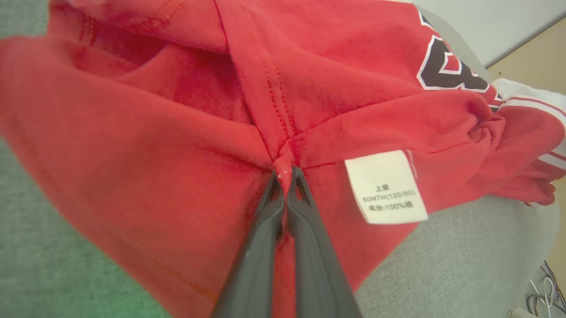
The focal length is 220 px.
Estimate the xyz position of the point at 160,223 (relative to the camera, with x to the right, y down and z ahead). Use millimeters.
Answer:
(-46, 21, 78)

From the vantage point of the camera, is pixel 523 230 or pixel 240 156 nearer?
pixel 240 156

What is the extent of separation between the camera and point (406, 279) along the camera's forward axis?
0.135 metres

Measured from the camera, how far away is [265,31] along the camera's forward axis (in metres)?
0.106

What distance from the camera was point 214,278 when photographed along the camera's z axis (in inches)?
3.27

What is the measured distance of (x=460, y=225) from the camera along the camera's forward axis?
178mm

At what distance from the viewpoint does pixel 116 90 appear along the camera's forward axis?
7.7 centimetres

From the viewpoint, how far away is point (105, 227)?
7.1 centimetres

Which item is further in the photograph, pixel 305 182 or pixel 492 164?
pixel 492 164

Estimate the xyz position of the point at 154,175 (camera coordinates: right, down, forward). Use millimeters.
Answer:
(-49, 3, 80)

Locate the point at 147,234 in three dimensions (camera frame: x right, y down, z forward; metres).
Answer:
(-0.049, 0.024, 0.075)

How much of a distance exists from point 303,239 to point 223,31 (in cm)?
10.0

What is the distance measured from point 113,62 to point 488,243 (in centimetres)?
30.9

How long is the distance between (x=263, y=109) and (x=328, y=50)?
5.9cm

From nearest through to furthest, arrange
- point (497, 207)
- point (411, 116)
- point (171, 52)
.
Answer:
point (171, 52), point (411, 116), point (497, 207)

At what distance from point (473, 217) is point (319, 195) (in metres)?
0.184

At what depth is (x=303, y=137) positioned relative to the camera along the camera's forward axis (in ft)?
0.357

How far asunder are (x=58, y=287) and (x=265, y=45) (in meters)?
0.124

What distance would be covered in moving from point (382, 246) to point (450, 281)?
3.80 inches

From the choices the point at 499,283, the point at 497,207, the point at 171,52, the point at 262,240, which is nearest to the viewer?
the point at 262,240

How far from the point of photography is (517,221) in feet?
0.821

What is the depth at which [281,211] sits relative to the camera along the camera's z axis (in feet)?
0.260
